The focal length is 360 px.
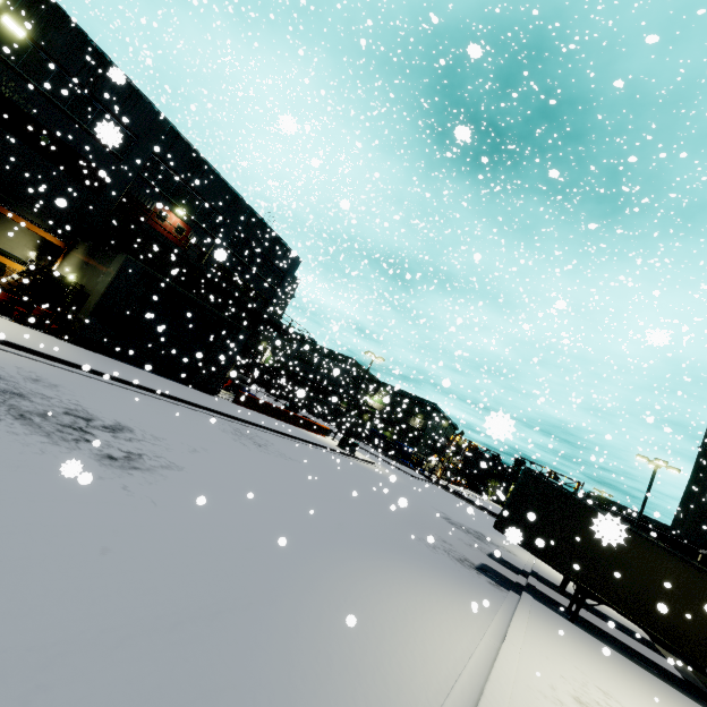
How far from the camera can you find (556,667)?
26.7 feet

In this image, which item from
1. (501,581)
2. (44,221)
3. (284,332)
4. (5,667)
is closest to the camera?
(5,667)

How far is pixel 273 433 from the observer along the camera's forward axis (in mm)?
22775

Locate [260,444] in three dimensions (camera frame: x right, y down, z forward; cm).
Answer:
(-453, 440, 1745)

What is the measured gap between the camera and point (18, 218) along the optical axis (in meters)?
18.6

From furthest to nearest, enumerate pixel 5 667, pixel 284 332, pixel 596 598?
pixel 284 332
pixel 596 598
pixel 5 667

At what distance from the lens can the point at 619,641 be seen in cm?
1370

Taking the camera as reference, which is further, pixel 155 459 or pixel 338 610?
pixel 155 459

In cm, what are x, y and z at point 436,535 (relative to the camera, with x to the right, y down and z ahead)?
(398, 876, 1755)

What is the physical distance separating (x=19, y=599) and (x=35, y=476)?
2807mm

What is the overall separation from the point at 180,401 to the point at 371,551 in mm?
11651

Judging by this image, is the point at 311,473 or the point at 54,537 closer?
the point at 54,537

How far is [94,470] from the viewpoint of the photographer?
6852 mm

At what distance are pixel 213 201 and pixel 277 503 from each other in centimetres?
2599

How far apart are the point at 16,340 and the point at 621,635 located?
25.7 metres

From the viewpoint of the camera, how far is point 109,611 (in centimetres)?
397

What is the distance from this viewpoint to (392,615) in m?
7.22

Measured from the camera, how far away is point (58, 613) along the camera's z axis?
11.9 feet

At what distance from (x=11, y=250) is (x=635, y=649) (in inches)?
1374

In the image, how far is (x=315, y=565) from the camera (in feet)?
25.1

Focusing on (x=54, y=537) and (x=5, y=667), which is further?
(x=54, y=537)

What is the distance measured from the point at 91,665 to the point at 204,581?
2.06 metres

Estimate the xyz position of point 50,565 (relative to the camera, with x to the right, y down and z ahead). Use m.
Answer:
(-3.51, 2.46, 4.17)
